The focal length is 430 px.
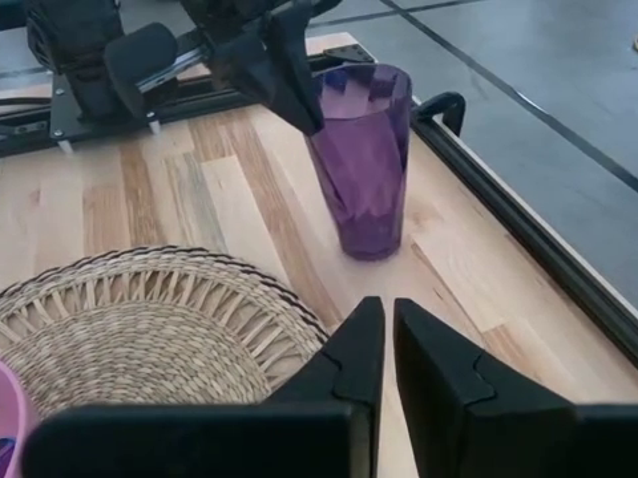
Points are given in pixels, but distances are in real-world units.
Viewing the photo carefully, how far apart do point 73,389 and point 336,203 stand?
241 millimetres

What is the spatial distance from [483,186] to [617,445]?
0.450 meters

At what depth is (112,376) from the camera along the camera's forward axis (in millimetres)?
332

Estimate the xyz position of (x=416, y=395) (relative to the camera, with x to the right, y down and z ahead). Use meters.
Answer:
(0.019, 0.030, 0.081)

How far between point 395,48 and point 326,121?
2.683 metres

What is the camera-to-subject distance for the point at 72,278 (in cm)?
40.0

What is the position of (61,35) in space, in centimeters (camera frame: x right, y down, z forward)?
(-27.3, -21.8, 47.7)

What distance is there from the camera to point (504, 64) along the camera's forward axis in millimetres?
2502

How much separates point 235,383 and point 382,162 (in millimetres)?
196

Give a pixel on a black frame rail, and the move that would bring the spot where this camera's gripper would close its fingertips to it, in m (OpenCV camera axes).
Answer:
(548,251), offset (0.194, -0.008, 0.275)

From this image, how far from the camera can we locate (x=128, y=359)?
1.120 feet

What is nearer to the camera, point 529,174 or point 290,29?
point 290,29

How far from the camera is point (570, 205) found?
1.670m

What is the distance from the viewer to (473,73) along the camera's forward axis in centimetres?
244.0

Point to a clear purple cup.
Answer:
(364,148)

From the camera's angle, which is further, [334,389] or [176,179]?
[176,179]

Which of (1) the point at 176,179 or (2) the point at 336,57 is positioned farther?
(2) the point at 336,57

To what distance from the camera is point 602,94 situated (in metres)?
2.237

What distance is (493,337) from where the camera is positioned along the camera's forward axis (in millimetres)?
339
